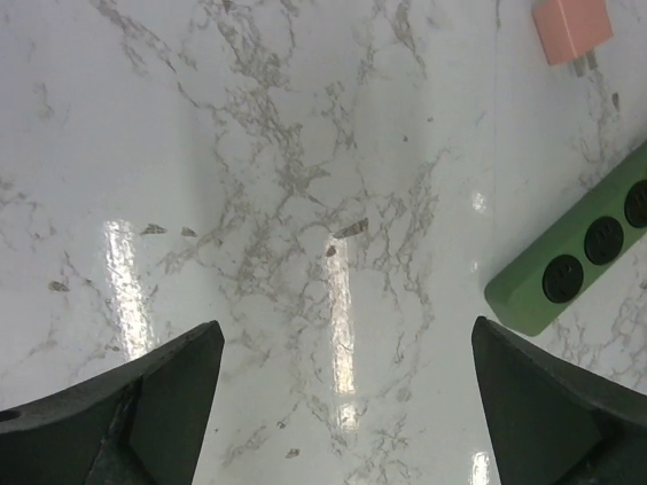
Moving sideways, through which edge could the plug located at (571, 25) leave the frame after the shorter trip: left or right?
Right.
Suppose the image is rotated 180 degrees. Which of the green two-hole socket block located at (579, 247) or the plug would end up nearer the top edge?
The green two-hole socket block.
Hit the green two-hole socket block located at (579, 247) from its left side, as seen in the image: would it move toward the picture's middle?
No.
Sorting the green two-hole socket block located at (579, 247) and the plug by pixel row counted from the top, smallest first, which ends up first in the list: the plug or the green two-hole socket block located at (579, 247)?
The plug.
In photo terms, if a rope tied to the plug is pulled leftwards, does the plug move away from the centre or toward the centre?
Toward the centre.
